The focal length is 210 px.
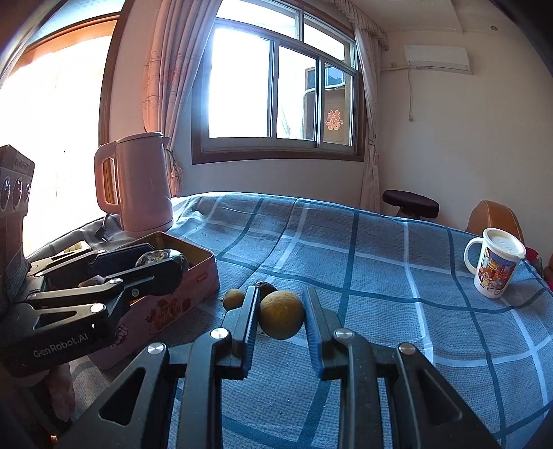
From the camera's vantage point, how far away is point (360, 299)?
25.3 cm

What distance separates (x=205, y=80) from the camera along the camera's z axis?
0.952 meters

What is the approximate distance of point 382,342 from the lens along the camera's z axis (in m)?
0.185

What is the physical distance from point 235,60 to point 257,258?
4.829ft

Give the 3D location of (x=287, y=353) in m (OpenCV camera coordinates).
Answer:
(0.008, 0.110, 0.181)

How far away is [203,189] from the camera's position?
47.64 inches

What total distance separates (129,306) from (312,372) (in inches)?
6.09

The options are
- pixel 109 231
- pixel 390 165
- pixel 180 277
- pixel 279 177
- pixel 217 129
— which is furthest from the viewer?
pixel 390 165

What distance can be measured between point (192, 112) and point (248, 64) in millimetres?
611

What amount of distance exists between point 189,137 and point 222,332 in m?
1.243

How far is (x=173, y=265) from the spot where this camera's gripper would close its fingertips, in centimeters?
7.3

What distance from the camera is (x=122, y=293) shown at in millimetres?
88

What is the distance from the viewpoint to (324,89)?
1564 mm

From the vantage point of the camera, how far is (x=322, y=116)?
5.483 ft

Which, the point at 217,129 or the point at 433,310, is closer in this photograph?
the point at 433,310

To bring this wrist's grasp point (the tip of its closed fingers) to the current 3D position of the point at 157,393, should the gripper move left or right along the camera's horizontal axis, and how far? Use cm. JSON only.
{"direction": "left", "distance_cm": 4.0}

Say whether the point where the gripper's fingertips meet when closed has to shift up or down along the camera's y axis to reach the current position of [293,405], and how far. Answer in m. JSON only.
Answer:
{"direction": "down", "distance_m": 0.097}

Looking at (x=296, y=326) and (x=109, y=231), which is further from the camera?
(x=109, y=231)

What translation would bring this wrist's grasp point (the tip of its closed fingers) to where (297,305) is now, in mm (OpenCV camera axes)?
(9, -1, -23)

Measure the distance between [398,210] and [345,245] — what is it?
73.75 inches

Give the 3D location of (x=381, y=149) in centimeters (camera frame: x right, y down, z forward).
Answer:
(124.9, -107.8, 221.0)

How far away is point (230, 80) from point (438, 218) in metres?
2.402

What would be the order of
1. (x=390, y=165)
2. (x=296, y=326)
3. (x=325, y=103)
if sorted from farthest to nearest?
1. (x=390, y=165)
2. (x=325, y=103)
3. (x=296, y=326)

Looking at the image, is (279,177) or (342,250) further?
(279,177)

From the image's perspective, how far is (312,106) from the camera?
1.649 meters

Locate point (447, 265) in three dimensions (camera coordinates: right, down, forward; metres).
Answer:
(0.318, 0.052, 0.303)

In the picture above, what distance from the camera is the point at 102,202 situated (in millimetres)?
365
